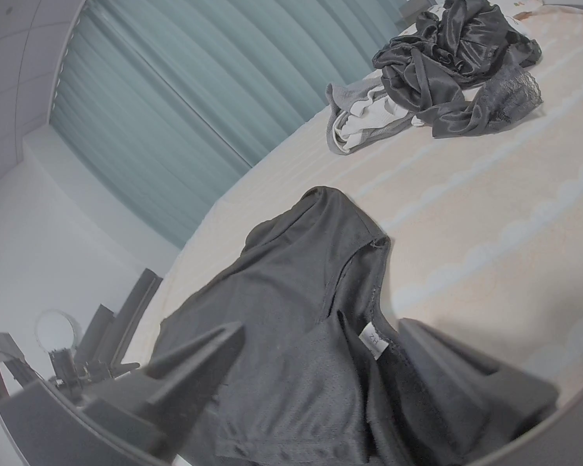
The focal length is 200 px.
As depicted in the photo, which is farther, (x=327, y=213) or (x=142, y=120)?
(x=142, y=120)

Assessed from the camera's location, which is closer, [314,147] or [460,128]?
[460,128]

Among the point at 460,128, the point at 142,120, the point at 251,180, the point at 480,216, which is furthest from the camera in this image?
the point at 142,120

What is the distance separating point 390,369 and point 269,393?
105mm

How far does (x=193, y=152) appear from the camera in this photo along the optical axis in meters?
1.604

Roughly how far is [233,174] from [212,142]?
1.073 ft

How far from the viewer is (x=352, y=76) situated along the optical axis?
1161mm

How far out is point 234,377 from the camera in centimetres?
18.8

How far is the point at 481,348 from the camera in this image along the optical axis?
0.231 ft

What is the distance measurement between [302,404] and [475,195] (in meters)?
0.206

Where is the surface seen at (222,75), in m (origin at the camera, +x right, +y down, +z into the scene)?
(-0.541, -1.138, 1.215)

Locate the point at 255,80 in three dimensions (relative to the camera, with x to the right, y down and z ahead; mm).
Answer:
(-285, -1089, 1240)

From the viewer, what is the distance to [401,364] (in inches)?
3.79

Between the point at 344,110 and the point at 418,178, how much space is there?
0.681 feet

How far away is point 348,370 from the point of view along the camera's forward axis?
10.5cm

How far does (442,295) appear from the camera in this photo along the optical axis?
0.105 m

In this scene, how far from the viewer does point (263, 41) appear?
104.9cm

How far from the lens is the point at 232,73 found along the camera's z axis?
1.205 metres

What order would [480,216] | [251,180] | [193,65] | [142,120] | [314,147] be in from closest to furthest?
[480,216] → [314,147] → [251,180] → [193,65] → [142,120]

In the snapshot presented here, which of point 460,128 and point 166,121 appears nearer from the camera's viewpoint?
point 460,128

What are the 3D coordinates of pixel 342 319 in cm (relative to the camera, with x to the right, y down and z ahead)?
(3.4, 6.1, 13.2)

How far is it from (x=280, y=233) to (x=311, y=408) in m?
0.216

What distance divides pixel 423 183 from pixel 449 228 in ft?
0.221
